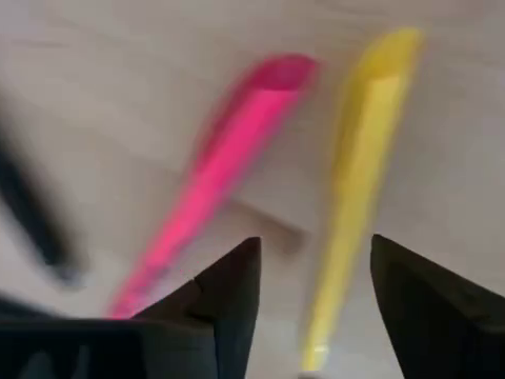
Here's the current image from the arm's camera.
Suppose the yellow pen at <359, 167> is moved to where the pink pen at <220, 167> now sits. Which way does it go in the image, right or left?
[1] left
[2] right
[1] left
Nudge the yellow pen at <359, 167> a little leftward in the picture: are the pink pen at <220, 167> and the yellow pen at <359, 167> then further apart or closer together?
[1] further apart
[2] closer together
[2] closer together
